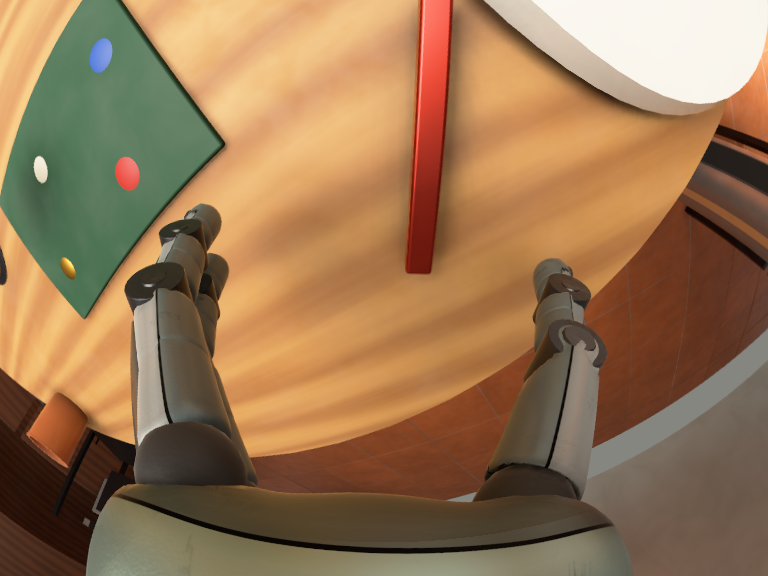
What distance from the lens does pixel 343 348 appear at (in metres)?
0.228

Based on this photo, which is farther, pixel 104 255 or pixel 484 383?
pixel 484 383

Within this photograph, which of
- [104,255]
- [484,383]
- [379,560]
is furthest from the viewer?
[484,383]

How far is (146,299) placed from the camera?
0.061 metres

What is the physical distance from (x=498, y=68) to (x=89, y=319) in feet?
1.244

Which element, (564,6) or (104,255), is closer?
(564,6)

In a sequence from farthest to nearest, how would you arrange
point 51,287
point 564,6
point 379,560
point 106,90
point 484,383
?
point 484,383 > point 51,287 > point 106,90 > point 564,6 > point 379,560

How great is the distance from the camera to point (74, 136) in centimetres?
12.6

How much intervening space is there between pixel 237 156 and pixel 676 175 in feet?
0.913

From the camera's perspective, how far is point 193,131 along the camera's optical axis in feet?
0.451

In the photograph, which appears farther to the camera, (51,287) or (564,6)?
(51,287)

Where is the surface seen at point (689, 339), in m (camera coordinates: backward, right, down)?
(-1.304, 1.823, 0.307)

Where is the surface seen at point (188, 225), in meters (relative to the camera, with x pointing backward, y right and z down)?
(-0.095, -0.067, -0.021)

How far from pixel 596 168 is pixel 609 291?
125.1 centimetres

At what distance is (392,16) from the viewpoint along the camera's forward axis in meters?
0.114

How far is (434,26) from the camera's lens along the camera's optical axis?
0.333 ft

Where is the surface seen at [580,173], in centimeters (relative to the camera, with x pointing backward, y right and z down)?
(-15.5, 11.3, -6.6)

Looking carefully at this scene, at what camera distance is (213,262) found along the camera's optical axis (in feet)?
0.400

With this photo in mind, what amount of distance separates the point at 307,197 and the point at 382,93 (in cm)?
6.7

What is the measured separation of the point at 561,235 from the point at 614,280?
121.9 centimetres

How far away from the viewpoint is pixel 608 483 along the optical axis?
7.206 ft

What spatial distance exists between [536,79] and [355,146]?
10.1cm

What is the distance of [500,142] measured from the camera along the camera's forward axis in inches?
5.85
